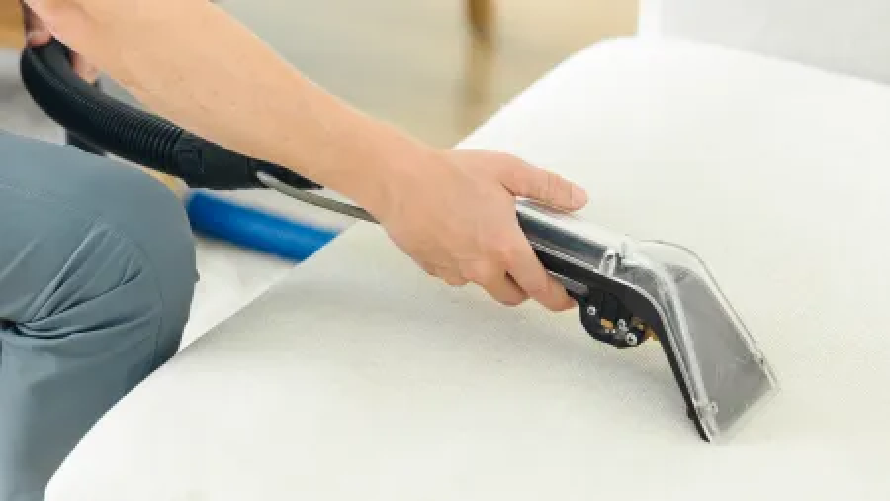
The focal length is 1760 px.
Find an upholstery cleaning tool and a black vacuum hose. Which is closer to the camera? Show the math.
Upholstery cleaning tool: at (562, 244), depth ≈ 85.0 cm
Black vacuum hose: at (135, 129), depth ≈ 97.5 cm
Comparison: 85.0 < 97.5
Closer: upholstery cleaning tool
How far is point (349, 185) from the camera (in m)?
0.85
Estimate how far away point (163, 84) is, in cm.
82.4
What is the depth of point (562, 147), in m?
1.03
